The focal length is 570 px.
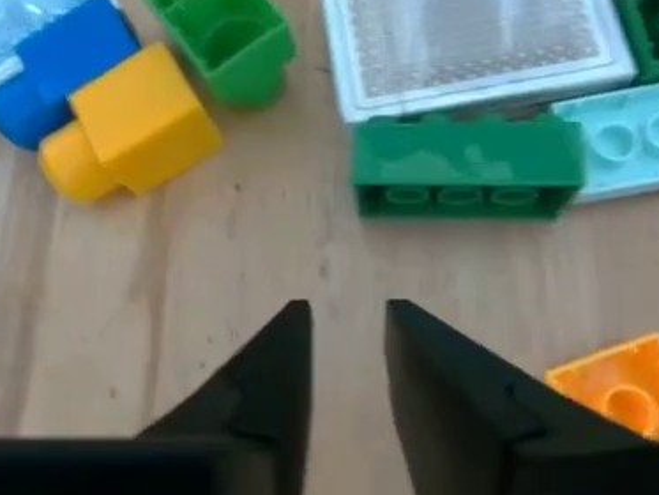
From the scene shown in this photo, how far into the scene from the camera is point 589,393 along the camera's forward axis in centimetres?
16.7

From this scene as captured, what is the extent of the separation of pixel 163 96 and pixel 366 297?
0.09 metres

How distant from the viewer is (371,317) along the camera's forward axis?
18.4 centimetres

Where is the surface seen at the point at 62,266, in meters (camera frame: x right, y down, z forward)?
(-0.097, 0.007, 0.201)

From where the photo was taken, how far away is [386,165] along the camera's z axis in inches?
6.44

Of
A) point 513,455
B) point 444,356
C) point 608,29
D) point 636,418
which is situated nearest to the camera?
point 513,455

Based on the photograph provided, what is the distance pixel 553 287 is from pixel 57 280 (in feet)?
0.55

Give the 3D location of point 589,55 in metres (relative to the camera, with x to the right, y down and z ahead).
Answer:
(0.080, -0.060, 0.179)

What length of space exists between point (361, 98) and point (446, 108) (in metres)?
0.03

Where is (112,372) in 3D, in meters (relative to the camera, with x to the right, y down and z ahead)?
(-0.073, 0.042, 0.188)

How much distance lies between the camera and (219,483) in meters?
0.04

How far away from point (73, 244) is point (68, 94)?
0.05m

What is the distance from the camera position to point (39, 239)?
20.4 cm

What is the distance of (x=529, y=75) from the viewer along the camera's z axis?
0.587 ft

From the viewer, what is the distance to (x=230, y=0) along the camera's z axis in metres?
0.18

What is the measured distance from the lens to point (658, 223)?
182 millimetres

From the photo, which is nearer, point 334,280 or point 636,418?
point 636,418

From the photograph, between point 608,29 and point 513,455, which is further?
point 608,29

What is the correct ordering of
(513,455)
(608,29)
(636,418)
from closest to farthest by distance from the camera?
(513,455) < (636,418) < (608,29)

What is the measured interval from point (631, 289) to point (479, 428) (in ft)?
0.44

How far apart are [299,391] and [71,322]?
14.9cm

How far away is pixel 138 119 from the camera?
17.8 cm

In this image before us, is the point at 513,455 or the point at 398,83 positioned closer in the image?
the point at 513,455
